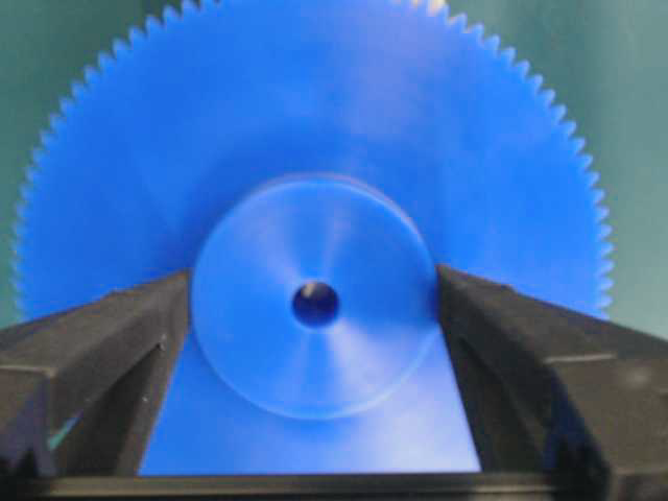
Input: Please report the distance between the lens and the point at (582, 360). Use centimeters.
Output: 9.6 centimeters
